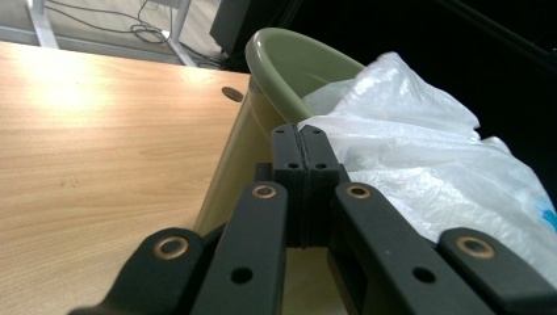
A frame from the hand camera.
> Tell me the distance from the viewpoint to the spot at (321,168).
3.5 inches.
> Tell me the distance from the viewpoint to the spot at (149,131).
14.1 inches.
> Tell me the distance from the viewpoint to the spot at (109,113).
13.6 inches.
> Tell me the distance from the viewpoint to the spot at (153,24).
80.8 inches.
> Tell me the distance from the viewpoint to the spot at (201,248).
2.4 inches.
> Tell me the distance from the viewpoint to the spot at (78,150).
11.3 inches.
